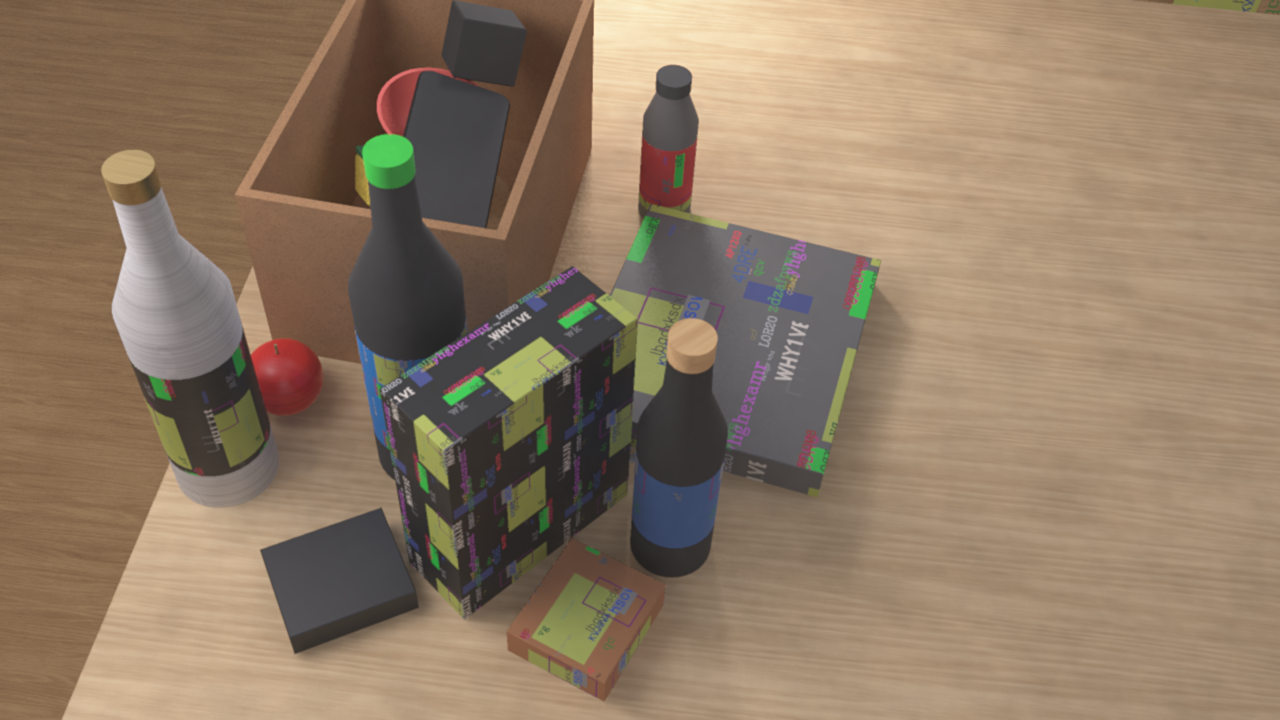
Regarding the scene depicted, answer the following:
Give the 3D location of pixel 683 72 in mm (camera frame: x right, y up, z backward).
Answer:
(36, 238, -1102)

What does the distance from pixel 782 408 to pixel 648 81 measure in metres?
0.448

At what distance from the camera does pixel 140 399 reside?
1919 mm

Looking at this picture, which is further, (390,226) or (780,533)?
(780,533)

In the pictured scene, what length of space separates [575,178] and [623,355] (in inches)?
14.40

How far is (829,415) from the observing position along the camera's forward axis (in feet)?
3.370

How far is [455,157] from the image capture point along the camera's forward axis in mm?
1038

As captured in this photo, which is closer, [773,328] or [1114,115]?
[773,328]

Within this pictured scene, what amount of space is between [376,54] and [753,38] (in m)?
0.408

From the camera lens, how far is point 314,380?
102.1cm

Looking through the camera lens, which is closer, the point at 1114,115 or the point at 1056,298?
the point at 1056,298

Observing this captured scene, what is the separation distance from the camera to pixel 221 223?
2156mm

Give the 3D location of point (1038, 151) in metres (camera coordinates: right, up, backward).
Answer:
(0.385, 0.201, -1.287)

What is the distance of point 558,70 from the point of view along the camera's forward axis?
106.6 centimetres

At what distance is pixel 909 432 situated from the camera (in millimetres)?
1060

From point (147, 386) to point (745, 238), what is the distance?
1.667 ft

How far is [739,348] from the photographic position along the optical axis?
3.502 feet
